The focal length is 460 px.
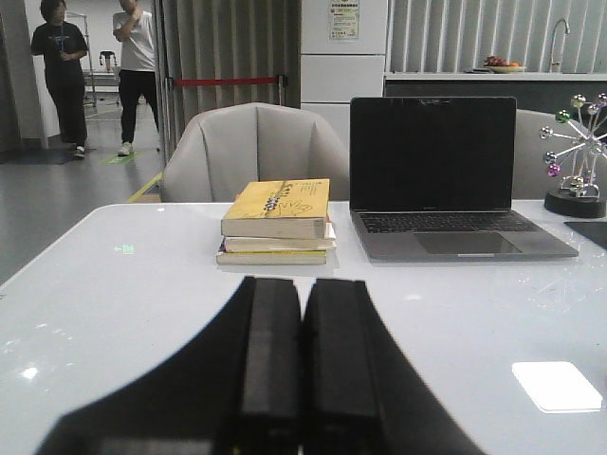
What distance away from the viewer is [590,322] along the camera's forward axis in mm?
510

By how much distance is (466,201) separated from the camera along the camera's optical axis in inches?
33.70

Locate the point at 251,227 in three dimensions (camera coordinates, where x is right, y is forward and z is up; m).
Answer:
(-0.072, 0.640, -0.030)

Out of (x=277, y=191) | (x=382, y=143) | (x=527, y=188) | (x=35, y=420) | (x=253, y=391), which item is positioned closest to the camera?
(x=253, y=391)

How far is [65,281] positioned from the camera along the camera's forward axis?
600 mm

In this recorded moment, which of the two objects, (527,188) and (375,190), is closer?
(375,190)

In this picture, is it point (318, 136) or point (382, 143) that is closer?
point (382, 143)

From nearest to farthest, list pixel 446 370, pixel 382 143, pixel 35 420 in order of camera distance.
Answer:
pixel 35 420
pixel 446 370
pixel 382 143

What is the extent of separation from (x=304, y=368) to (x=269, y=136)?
112.0cm

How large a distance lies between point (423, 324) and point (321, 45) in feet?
9.314

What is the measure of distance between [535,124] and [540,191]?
165mm

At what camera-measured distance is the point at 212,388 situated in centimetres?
7.3

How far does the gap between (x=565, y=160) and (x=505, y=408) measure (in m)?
0.684

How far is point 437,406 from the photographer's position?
74 mm

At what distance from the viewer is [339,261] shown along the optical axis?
66.2cm

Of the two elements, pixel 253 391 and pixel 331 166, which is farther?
pixel 331 166

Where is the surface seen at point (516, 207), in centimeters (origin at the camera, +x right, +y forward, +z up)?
(41.2, 91.0, -0.1)

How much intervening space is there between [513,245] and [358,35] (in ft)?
8.598

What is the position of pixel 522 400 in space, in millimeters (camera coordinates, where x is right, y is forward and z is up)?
(183, 394, -163)

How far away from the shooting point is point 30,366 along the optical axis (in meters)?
0.434

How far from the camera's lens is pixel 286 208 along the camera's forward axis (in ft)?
2.218

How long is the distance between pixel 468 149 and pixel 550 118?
0.394 metres

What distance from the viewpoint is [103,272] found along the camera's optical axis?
2.039 ft
